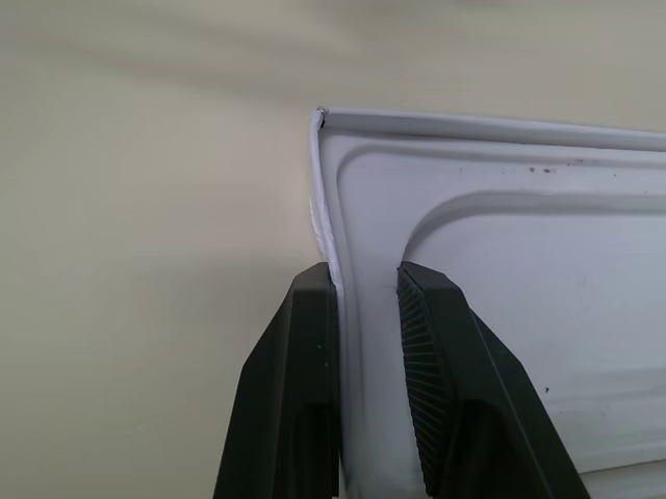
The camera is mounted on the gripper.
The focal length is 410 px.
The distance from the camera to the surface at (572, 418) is 9.4 cm.
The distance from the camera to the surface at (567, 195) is 11.9 cm.
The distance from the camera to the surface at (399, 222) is 10.3 cm.
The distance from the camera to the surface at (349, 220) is 9.8 cm.
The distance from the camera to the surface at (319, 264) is 8.7 cm.
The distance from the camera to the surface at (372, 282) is 9.3 cm.
